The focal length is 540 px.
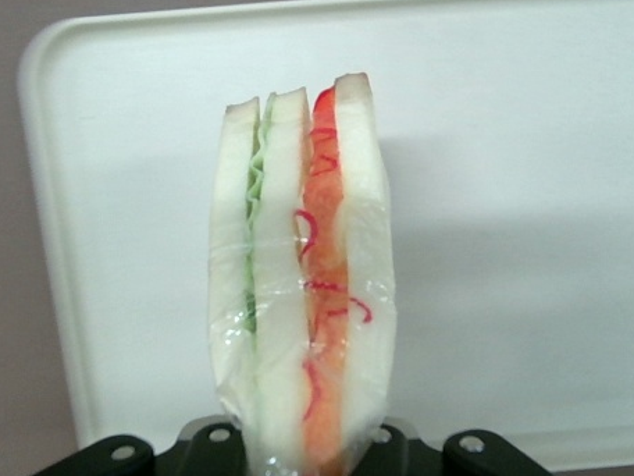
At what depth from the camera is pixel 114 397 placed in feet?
1.011

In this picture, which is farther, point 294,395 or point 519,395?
point 519,395

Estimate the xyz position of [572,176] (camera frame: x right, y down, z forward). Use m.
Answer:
(0.134, -0.033, 0.275)

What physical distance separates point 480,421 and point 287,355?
8.77 inches

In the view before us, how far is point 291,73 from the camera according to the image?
27.2cm

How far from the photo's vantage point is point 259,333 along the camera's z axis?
121 millimetres

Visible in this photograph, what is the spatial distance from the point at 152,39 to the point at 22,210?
0.374ft

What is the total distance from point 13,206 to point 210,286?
0.212 metres

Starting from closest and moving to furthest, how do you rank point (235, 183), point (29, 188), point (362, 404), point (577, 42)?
point (362, 404), point (235, 183), point (577, 42), point (29, 188)

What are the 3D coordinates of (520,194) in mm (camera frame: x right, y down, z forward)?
(107, -23, 278)

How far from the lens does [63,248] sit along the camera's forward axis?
294 mm

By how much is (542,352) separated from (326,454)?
0.221 meters

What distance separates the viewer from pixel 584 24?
26.1 centimetres

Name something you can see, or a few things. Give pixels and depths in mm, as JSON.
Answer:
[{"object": "sandwich", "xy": [303, 295], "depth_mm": 123}, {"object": "tray", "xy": [565, 199], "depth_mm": 277}]

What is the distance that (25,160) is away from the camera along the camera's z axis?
0.287 meters

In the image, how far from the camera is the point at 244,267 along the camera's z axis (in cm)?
12.9

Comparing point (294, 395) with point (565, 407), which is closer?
point (294, 395)

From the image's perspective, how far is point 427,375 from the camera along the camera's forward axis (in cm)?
29.7
